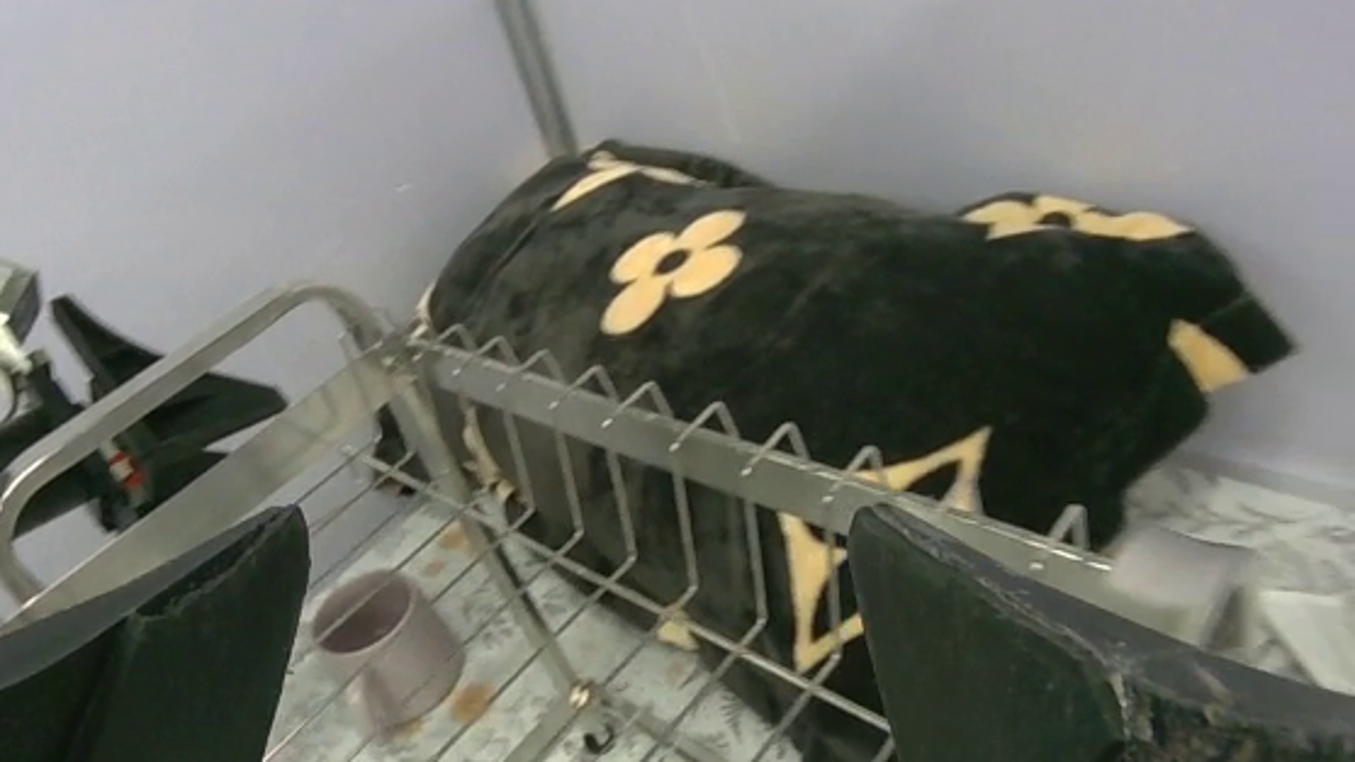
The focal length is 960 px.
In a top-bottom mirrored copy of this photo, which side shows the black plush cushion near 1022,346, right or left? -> right
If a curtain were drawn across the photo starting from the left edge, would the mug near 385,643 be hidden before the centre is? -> yes
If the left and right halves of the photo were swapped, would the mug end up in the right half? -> yes
